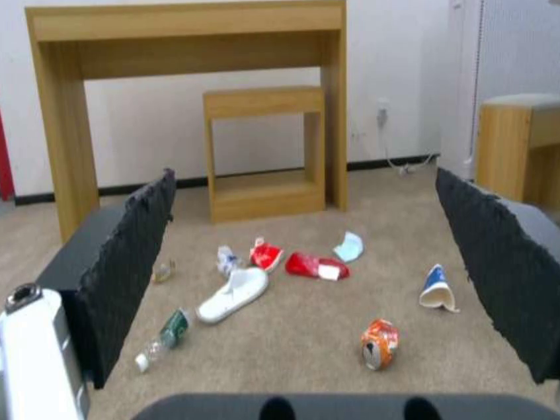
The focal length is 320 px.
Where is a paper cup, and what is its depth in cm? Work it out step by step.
Location: (438, 288)
Edge pixels: (419, 297), (449, 287)
Apparent size = √((449 - 419)² + (297 - 287)²) = 32 px
Physical size ≈ 8.8 cm
Distance from the camera = focal length · physical size / apparent size = 320 · 8.8 / 32 = 88.0 cm
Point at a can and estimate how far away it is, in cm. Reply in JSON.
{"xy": [379, 343], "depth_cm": 75.2}
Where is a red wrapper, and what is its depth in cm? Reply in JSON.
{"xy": [315, 265], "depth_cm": 110.3}
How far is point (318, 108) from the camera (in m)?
1.539
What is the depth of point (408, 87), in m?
2.228
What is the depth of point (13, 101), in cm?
185.0
